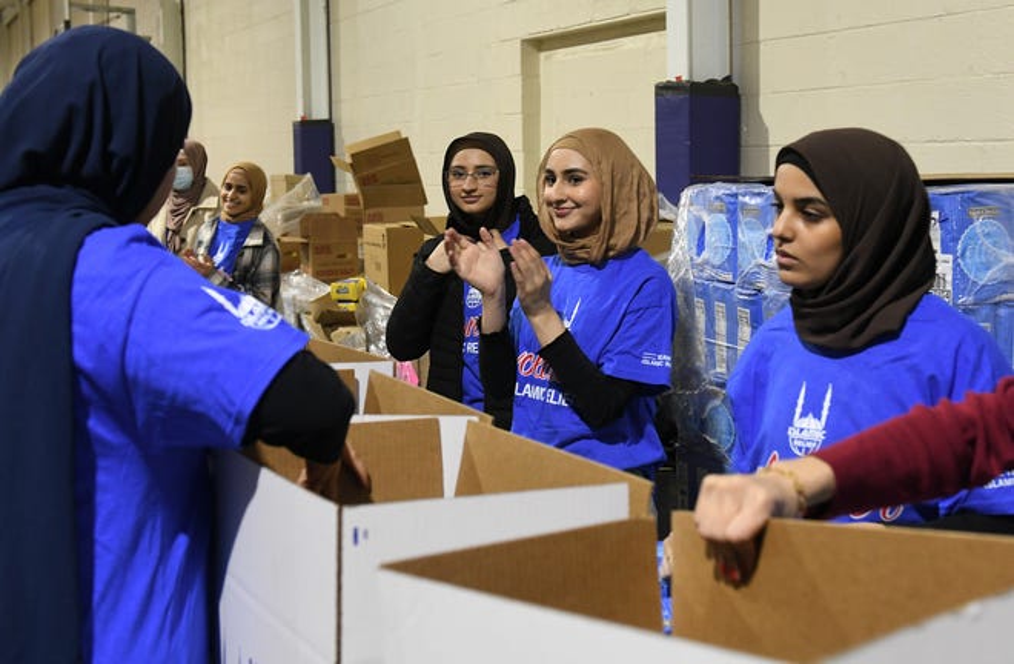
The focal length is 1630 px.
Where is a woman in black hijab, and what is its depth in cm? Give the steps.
Position in the image: (443, 289)
Edges: (434, 391), (492, 136)
Size in the image = sqrt((492 - 434)^2 + (391 - 136)^2) = 262 px
Actual size: about 68.3 cm
Distance from the camera = focal length * actual size / size in the image = 1630 * 68.3 / 262 = 424.9 cm
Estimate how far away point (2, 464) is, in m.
2.703
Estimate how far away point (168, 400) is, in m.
2.675
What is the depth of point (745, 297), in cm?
400.4
